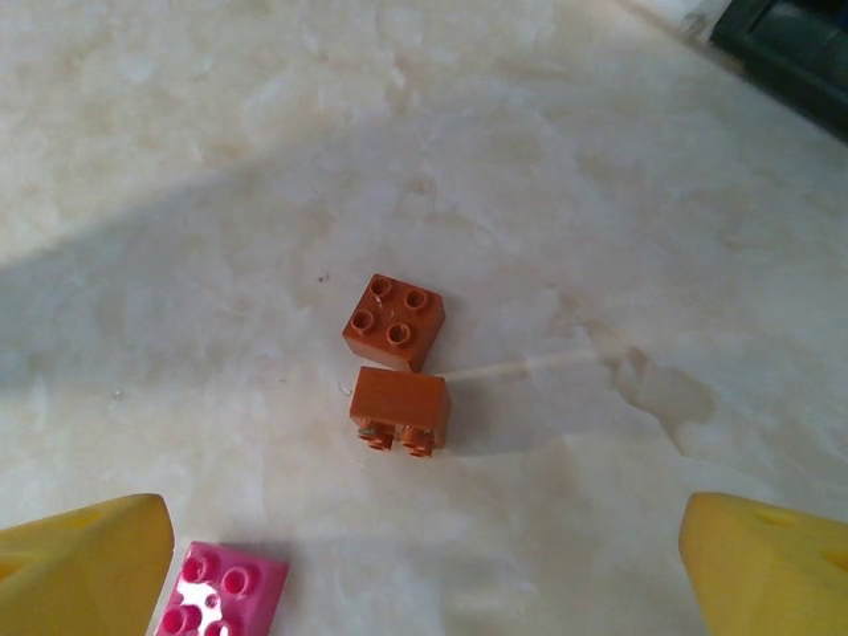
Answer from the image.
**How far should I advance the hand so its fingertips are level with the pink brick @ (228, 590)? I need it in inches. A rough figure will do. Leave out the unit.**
2

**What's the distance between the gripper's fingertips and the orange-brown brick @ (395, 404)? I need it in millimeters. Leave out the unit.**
91

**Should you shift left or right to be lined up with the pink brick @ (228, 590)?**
left

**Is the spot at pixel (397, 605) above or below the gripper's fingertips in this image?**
below

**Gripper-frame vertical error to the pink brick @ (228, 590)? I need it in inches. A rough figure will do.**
3 down

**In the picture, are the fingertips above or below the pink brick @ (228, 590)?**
above

